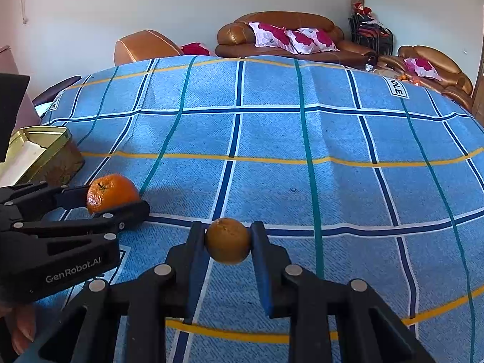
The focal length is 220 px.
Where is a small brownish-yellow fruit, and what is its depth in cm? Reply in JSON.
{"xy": [227, 240], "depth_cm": 10.5}
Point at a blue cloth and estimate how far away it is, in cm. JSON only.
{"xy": [294, 147], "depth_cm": 21.8}
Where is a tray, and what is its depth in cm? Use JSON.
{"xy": [44, 154], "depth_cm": 17.7}
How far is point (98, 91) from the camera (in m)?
0.320
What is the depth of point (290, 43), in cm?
195.2
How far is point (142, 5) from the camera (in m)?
1.687
